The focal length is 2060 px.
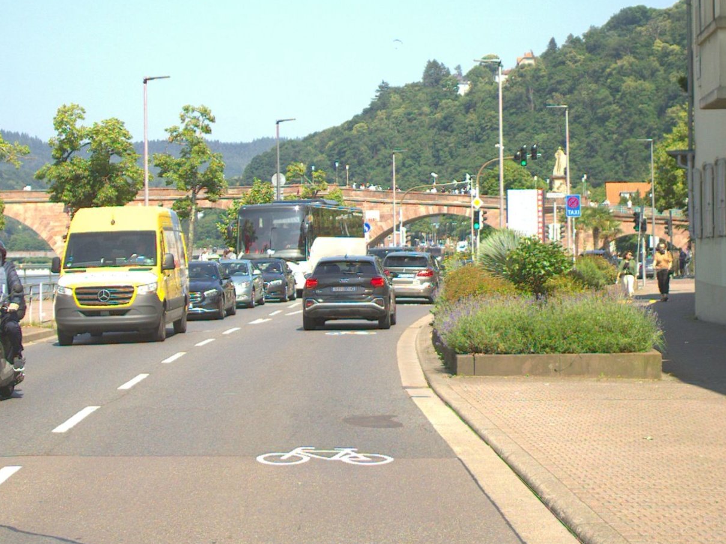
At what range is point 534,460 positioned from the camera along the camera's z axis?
1476 cm

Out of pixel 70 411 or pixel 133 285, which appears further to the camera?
pixel 133 285

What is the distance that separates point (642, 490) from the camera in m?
12.8

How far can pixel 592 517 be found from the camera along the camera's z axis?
11537 mm

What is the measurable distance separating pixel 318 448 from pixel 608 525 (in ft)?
16.5

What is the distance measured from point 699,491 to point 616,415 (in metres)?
6.05

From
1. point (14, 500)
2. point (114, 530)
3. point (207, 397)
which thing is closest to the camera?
point (114, 530)

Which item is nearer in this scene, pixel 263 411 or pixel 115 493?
pixel 115 493

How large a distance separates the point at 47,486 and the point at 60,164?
55.2m

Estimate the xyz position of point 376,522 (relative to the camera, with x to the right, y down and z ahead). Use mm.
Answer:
(75, 1404, 11626)

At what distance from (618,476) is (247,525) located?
325cm

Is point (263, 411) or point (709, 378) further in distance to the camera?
point (709, 378)

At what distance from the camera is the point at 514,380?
23963 millimetres

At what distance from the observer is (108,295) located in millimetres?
37569

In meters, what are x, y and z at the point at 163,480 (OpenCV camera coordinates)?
(-1.33, 1.38, 13.64)

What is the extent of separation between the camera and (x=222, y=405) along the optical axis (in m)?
20.4

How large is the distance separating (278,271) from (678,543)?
167 ft

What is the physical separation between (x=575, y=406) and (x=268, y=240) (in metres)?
54.3

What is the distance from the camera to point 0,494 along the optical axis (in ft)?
41.7

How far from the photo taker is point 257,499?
41.4 feet

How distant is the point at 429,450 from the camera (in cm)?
1597

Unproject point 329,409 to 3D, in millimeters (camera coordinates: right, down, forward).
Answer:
(-322, 1342, 20150)

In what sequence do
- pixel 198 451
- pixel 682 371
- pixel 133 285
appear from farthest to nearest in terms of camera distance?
pixel 133 285
pixel 682 371
pixel 198 451
